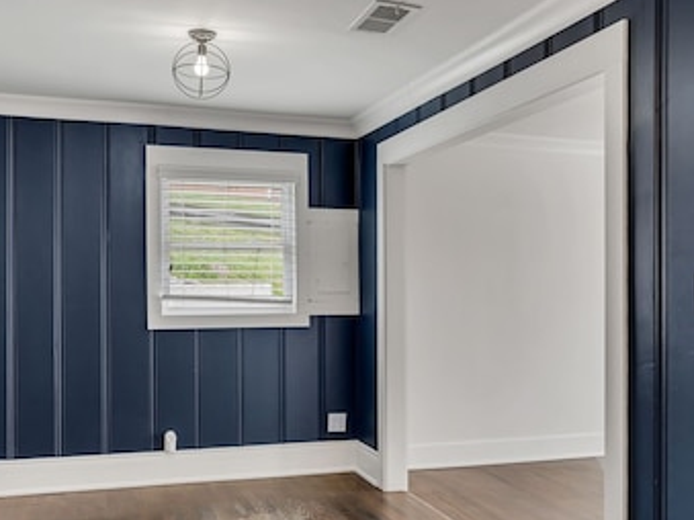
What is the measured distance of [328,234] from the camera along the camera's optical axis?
195 inches

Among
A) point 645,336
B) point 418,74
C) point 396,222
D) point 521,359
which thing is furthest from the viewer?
point 521,359

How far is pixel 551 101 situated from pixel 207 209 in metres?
2.40

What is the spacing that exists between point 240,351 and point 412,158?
5.58 ft

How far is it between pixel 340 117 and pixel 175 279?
5.26 ft

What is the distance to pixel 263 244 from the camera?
15.7 ft

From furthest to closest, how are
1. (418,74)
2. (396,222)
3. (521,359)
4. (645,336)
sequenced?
(521,359), (396,222), (418,74), (645,336)

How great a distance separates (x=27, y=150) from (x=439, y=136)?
8.28ft

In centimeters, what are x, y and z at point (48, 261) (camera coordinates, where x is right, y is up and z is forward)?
(-189, -1, 428)

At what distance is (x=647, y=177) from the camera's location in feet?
8.27

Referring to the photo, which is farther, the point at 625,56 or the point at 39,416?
the point at 39,416

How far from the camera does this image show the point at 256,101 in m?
4.43

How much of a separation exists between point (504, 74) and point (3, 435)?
3.54 m

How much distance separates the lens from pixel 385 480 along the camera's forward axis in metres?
4.46

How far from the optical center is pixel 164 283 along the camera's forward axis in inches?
178

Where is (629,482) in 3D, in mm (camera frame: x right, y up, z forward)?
(986, -785, 2532)

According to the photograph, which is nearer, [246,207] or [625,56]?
[625,56]

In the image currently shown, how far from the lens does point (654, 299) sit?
248cm

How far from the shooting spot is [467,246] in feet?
17.7

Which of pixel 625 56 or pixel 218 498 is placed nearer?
pixel 625 56

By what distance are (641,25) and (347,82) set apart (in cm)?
185

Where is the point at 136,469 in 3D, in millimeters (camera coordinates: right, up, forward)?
(-1378, -1369, 4404)

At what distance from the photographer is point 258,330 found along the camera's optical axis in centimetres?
476
